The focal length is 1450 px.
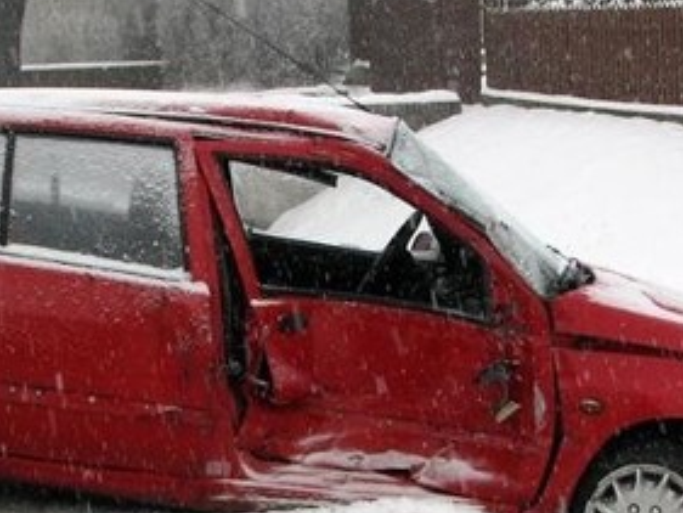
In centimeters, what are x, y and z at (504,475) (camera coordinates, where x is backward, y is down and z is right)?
(-531, 79, 59)

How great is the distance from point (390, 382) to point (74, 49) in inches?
885

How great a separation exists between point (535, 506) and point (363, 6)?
628 inches

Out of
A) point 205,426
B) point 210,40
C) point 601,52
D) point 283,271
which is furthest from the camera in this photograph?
point 210,40

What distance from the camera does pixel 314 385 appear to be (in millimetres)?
5295

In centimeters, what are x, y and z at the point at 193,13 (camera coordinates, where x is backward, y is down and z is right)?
(-2435, -406, -248)

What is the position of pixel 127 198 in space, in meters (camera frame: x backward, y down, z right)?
(-5.45, -0.22, -0.81)

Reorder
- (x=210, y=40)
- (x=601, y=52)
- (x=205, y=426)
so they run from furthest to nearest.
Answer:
(x=210, y=40), (x=601, y=52), (x=205, y=426)

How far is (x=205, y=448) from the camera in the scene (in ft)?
17.3

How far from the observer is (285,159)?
18.0ft

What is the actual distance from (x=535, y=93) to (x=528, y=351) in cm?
1346

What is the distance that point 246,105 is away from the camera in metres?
5.71

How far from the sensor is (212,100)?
5.68 metres

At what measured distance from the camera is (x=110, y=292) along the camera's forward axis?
5.27m

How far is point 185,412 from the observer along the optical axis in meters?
5.25

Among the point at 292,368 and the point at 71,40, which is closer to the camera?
the point at 292,368

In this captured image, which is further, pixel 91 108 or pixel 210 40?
pixel 210 40

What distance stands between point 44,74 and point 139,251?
1874cm

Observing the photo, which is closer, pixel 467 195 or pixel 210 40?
pixel 467 195

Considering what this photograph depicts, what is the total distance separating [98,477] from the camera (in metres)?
5.34

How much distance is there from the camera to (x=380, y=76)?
2041cm

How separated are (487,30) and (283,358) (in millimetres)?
14909

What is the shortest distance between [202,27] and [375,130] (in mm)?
19037
